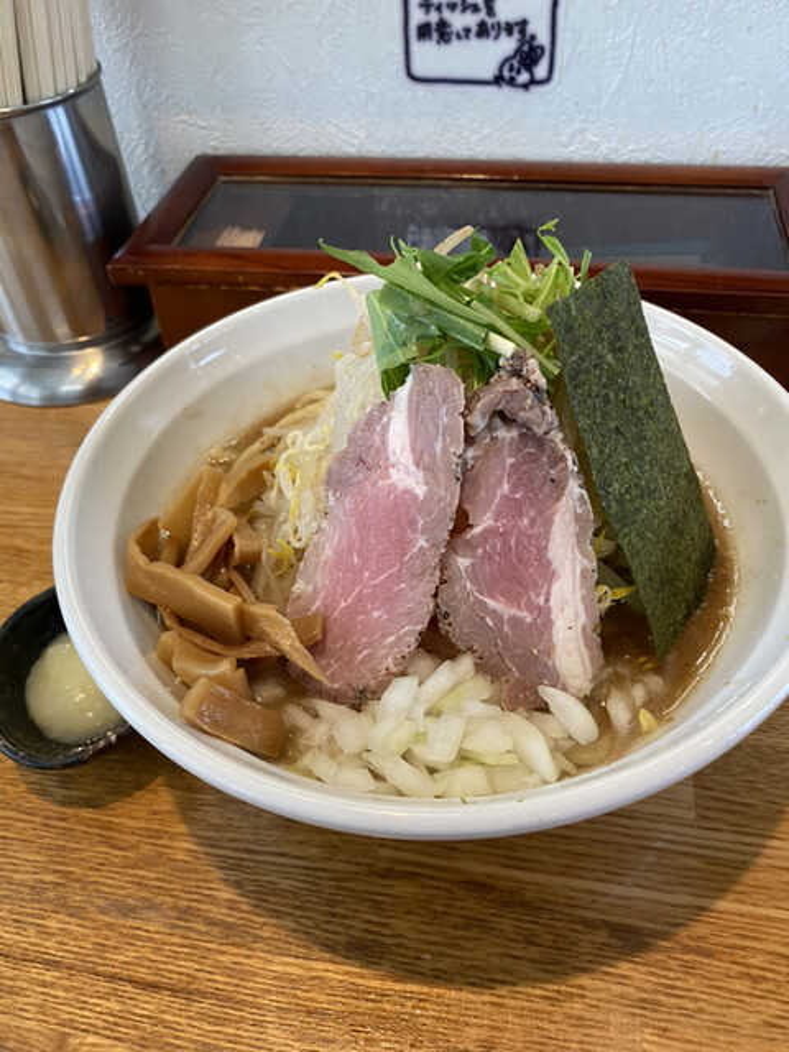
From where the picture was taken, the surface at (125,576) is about 33.3cm away.
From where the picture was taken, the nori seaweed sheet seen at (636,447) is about 32.1cm away.
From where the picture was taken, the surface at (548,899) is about 29.7cm away.
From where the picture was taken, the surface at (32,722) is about 33.3cm away.
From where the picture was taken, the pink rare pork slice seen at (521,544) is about 31.7cm away.
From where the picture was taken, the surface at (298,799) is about 26.9cm away.
